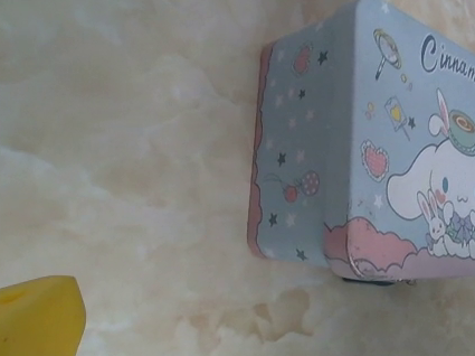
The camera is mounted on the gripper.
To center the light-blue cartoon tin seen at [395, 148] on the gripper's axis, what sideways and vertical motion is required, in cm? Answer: right 4.3 cm, down 2.0 cm
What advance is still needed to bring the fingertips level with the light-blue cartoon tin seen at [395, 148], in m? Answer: 0.111 m
